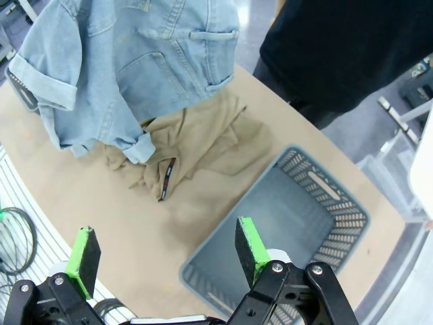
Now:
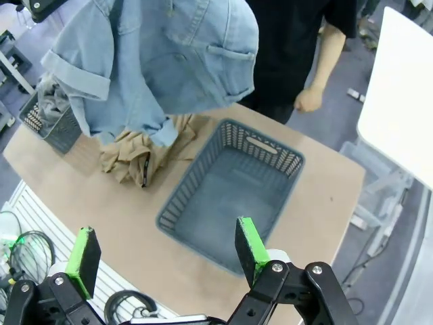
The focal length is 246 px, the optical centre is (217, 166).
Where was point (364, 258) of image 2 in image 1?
hidden
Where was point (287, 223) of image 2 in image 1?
hidden
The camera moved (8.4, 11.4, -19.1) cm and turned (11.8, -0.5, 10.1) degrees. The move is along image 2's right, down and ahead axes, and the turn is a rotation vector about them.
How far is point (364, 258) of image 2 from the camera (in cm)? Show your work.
Same point in image 1: hidden, so can't triangulate
Estimated depth ~ 130.8 cm
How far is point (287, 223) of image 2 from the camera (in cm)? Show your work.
Same point in image 1: hidden, so can't triangulate
Estimated depth ~ 58.5 cm
